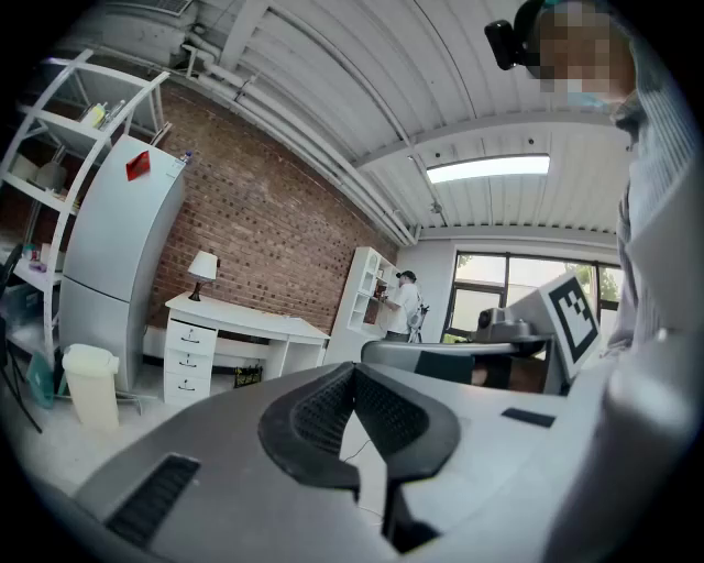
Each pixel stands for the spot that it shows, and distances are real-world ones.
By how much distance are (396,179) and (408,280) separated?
4.904 ft

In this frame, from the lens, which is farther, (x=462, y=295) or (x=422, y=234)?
(x=422, y=234)

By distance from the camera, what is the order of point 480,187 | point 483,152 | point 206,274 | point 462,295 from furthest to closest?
point 462,295, point 480,187, point 483,152, point 206,274

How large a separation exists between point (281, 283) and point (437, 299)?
2.547 metres

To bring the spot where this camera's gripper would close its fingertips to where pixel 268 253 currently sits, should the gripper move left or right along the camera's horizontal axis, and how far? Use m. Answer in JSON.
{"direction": "left", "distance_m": 0.892}

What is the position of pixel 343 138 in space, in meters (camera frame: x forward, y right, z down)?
(1.703, -0.119, -1.754)

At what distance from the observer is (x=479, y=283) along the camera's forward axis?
8.750 feet

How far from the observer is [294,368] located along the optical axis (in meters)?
1.579

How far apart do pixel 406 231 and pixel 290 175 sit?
202.4cm

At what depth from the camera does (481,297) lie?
102.04 inches

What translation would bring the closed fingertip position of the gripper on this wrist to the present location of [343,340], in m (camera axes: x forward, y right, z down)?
(2.022, -0.135, 0.750)

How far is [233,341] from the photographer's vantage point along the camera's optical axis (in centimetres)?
128.2

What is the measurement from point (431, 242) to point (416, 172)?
156.4cm

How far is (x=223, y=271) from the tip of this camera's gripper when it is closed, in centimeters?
171.7

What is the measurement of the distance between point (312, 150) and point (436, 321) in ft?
10.188

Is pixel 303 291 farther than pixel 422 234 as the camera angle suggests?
No

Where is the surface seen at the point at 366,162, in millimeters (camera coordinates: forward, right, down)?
(1848, 169, -1479)

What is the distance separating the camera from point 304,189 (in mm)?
1839

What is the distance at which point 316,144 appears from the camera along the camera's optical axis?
5.084 feet

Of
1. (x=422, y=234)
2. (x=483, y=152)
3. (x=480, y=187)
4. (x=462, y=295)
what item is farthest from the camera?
(x=422, y=234)

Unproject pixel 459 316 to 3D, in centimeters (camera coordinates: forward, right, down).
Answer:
(275.2, 195.0, 67.5)

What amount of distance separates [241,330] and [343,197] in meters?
2.121

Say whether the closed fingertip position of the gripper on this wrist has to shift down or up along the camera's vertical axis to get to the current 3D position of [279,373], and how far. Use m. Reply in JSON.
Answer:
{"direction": "down", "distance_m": 0.705}

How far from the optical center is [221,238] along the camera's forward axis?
1.280 meters

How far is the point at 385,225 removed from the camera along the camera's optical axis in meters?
2.831

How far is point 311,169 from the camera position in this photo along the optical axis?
6.129 ft

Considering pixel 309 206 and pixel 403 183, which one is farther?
pixel 403 183
